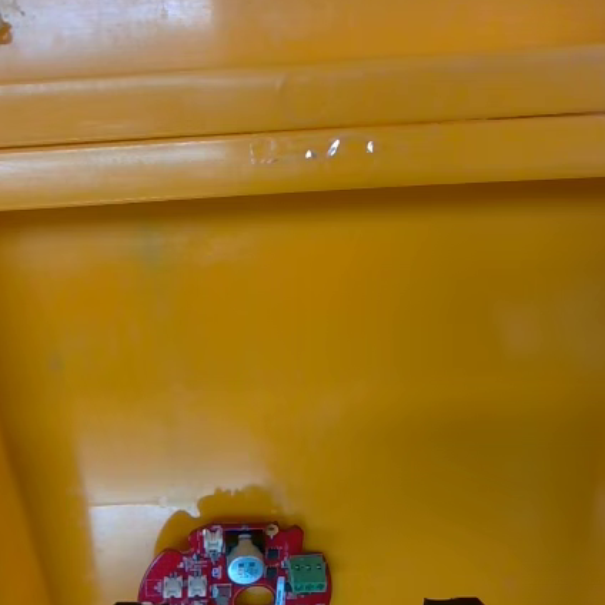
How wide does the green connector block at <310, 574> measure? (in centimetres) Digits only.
1.7
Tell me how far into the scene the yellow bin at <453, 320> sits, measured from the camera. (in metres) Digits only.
0.223
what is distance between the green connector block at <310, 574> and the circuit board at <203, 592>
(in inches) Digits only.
1.9
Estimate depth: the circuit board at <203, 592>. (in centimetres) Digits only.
25.0
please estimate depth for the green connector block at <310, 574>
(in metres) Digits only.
0.258
